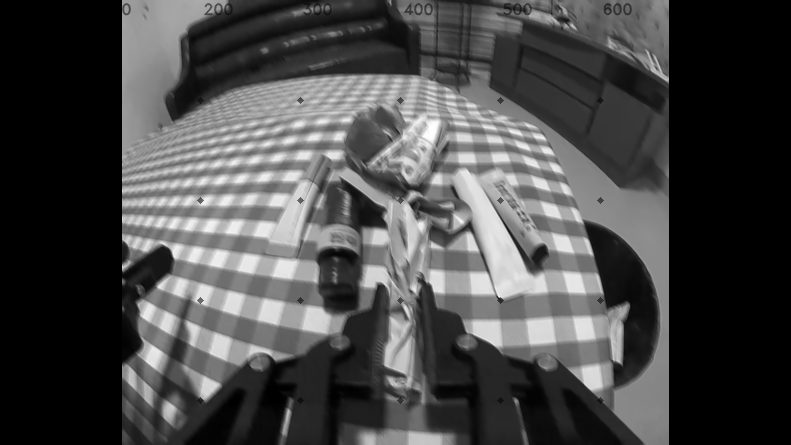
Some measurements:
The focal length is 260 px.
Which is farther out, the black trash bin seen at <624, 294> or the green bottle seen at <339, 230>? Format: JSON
{"value": "black trash bin"}
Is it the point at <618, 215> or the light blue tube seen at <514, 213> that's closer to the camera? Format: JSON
{"value": "light blue tube seen at <514, 213>"}
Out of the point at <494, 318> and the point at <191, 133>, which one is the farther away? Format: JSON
{"value": "point at <191, 133>"}
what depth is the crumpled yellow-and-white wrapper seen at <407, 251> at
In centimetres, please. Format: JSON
{"value_cm": 12.2}
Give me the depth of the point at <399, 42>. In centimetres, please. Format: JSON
{"value_cm": 159.6}
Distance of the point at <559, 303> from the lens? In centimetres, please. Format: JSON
{"value_cm": 11.3}
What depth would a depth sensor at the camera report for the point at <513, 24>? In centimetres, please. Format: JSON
{"value_cm": 149.5}
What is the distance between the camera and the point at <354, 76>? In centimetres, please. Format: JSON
{"value_cm": 42.1}
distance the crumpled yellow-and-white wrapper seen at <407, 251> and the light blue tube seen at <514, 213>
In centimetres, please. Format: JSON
{"value_cm": 6.9}
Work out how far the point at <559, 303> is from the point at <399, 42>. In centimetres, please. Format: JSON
{"value_cm": 202.2}
